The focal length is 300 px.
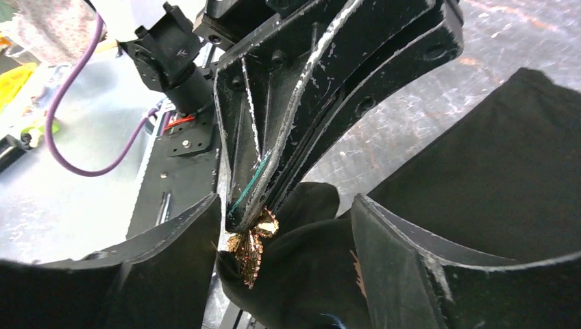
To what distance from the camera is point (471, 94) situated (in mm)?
339

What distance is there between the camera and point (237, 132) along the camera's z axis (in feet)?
0.485

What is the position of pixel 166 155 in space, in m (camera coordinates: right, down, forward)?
(-0.178, -0.015, 0.428)

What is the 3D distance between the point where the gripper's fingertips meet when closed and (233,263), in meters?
0.040

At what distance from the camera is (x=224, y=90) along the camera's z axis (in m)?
0.150

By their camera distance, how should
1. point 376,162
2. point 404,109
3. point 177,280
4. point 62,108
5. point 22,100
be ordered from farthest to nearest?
point 22,100
point 62,108
point 404,109
point 376,162
point 177,280

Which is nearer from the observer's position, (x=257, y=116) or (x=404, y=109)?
(x=257, y=116)

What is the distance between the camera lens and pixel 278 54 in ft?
0.416

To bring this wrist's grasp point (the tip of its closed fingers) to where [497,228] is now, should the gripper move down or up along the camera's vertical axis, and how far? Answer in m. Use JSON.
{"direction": "down", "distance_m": 0.037}

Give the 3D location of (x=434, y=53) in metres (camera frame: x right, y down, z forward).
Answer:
(0.054, -0.042, 0.110)

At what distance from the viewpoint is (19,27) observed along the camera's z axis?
623 mm

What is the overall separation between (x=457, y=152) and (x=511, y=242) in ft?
0.322

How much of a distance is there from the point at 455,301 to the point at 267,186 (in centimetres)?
8.3

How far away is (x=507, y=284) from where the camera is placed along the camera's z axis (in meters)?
0.046

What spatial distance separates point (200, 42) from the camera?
395mm

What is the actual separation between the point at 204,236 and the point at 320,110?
0.219 ft

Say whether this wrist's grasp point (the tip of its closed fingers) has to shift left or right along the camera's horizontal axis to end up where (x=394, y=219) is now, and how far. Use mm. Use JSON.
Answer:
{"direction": "right", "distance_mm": 39}

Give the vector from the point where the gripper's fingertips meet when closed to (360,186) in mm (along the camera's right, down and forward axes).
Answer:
(78, 5, 167)

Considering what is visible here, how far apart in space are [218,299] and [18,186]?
0.454 metres

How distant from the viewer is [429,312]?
0.065m

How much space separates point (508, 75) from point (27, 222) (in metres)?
0.681

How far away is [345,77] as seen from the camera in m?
0.111

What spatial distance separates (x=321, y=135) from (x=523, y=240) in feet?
0.741

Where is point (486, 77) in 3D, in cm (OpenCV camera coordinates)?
(23.3, -10.5, 34.7)

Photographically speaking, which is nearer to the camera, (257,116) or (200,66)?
(257,116)

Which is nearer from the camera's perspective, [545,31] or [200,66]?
[545,31]

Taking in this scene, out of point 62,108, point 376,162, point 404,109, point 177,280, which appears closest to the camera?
point 177,280
